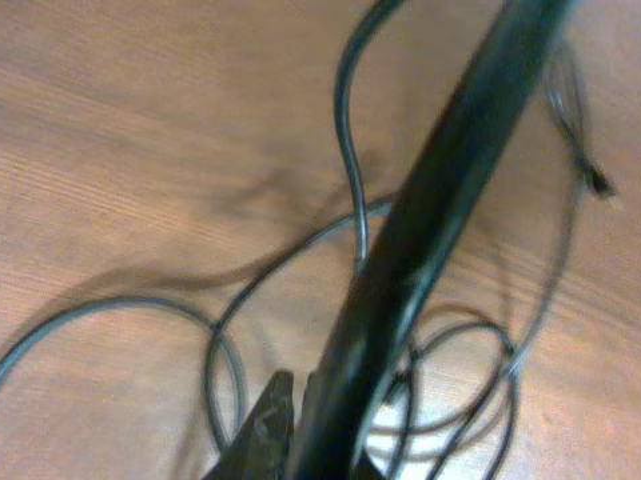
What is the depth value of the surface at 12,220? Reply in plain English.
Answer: Around 196 millimeters.
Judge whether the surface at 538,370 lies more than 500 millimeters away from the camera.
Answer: No
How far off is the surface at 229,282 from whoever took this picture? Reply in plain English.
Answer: Its depth is about 239 millimeters.
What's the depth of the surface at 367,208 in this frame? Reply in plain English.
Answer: It's roughly 270 millimeters from the lens.
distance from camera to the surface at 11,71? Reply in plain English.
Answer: Approximately 192 millimeters.
